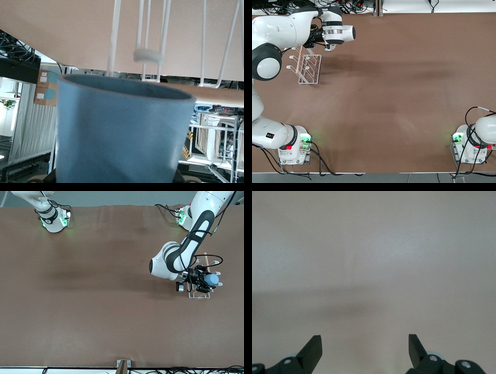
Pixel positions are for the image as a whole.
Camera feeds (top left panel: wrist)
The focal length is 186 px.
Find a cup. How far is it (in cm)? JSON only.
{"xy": [118, 138], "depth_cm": 8.1}
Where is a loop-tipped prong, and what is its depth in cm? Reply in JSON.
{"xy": [148, 56], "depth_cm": 21.5}
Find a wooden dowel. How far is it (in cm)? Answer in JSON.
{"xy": [223, 94], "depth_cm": 15.3}
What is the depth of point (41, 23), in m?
0.457
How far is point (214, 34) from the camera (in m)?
0.411
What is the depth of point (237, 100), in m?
0.152
